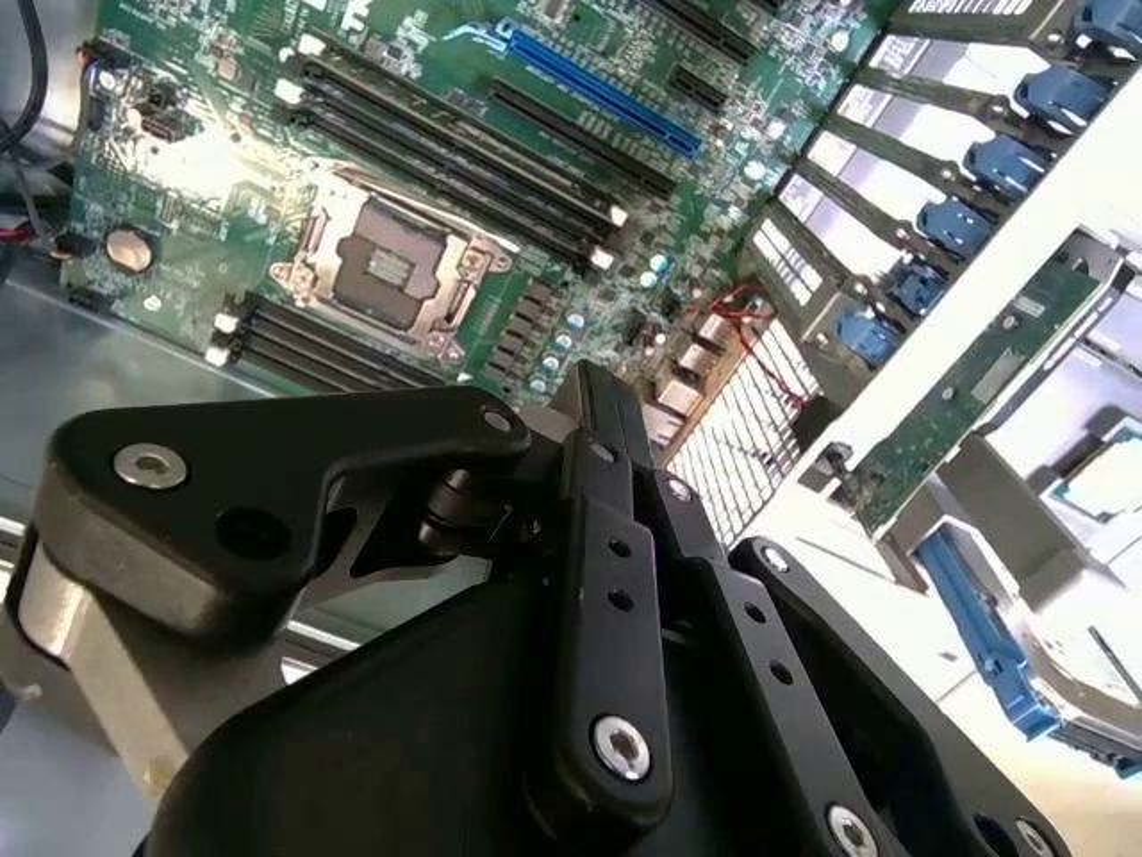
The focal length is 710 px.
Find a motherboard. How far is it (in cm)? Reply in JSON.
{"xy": [502, 191], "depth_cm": 31.9}
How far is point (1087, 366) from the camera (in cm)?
38.3
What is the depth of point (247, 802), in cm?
5.1
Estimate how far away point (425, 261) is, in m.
0.335
